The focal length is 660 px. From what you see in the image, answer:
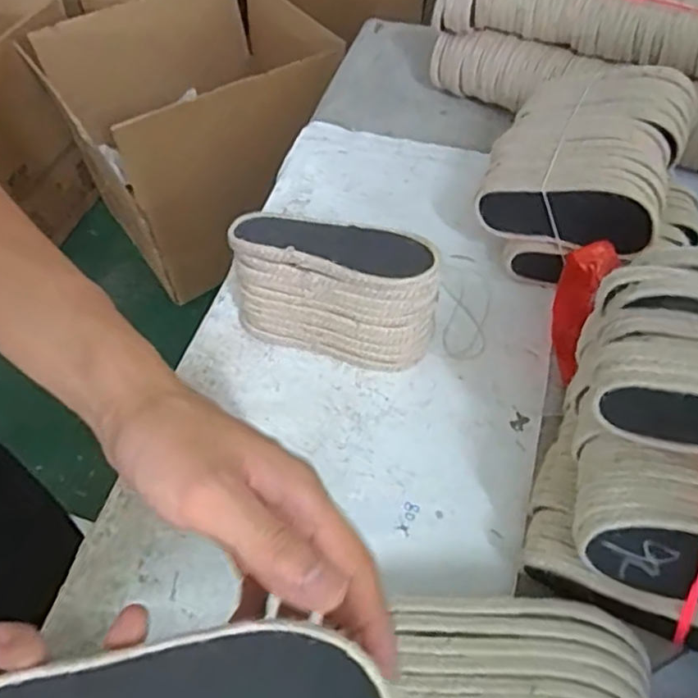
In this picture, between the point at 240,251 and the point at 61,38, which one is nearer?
the point at 240,251

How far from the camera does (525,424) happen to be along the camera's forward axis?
1.726ft

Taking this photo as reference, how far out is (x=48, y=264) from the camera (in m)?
0.316

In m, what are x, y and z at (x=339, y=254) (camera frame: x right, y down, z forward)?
(-0.007, -0.071, 0.490)

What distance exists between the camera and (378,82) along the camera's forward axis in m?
0.817

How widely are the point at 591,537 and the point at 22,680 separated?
278 millimetres

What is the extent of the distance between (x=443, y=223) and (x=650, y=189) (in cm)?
21.9

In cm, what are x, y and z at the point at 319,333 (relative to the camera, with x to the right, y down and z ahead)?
(-2.4, -1.4, 56.4)

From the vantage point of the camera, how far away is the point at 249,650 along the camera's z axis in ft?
0.884

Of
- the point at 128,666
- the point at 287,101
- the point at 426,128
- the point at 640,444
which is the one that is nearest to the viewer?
the point at 128,666

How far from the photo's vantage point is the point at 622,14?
674 millimetres

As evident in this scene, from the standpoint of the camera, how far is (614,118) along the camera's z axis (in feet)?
1.757

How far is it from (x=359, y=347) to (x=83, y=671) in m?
0.327

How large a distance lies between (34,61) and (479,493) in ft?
4.022

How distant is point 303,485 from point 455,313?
0.349 meters

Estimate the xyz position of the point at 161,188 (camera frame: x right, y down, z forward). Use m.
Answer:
(-0.329, -0.287, 1.169)

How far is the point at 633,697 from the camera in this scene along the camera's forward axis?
1.201 ft

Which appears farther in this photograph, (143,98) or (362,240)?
(143,98)

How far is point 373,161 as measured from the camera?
0.734 meters

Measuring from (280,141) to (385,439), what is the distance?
0.699m

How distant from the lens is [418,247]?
19.75 inches

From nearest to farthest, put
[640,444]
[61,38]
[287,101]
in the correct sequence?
[640,444] < [287,101] < [61,38]

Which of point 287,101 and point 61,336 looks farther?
point 287,101
